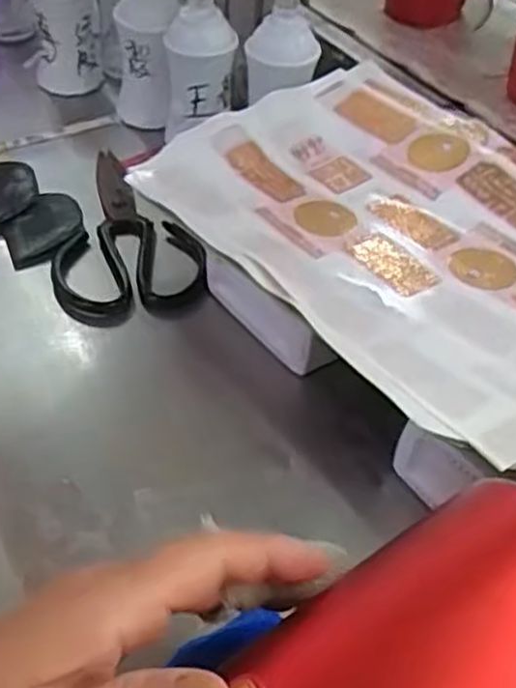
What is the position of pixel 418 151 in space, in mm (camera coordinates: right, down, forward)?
(108, -129, 535)

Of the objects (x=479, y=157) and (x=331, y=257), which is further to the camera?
(x=479, y=157)

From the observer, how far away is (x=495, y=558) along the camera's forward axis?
225mm

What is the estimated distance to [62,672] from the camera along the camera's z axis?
0.200 m

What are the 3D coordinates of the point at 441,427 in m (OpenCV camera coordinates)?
(0.086, 0.041, 0.355)

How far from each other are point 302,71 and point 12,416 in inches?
13.12

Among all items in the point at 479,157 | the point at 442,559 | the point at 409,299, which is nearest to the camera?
the point at 442,559

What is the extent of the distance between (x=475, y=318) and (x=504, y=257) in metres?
0.065

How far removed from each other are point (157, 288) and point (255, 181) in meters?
0.097

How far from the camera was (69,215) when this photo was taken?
0.550 metres

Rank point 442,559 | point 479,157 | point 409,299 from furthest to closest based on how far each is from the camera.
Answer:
point 479,157 > point 409,299 > point 442,559

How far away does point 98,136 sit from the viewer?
0.652m

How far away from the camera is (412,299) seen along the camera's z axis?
434 mm

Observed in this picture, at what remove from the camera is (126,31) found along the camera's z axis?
61.0 centimetres

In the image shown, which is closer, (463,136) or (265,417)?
(265,417)

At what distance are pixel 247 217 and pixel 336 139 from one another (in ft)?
0.364

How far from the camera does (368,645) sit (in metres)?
0.213

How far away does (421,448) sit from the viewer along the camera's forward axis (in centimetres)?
38.6

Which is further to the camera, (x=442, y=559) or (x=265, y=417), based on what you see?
(x=265, y=417)

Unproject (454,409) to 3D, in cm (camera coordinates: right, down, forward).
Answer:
(9.4, 3.3, 36.3)

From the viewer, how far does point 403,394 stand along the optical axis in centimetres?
36.5

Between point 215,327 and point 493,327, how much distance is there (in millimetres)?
171
